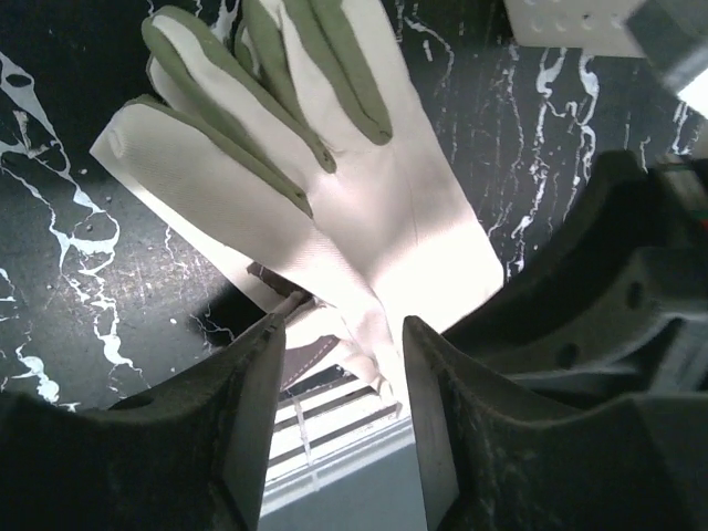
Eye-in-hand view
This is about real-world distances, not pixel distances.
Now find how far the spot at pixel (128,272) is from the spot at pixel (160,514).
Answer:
Close to 16.7 centimeters.
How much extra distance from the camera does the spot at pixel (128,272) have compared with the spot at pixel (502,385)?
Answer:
It's 12.0 centimeters deeper.
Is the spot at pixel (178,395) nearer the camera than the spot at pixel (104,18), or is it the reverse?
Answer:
The spot at pixel (178,395), I think.
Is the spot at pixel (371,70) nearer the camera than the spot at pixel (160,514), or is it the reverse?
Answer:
The spot at pixel (160,514) is nearer the lens.
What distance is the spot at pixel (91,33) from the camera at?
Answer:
16.4 centimeters or so.
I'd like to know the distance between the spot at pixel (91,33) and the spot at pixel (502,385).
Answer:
I get 18.8 centimeters.
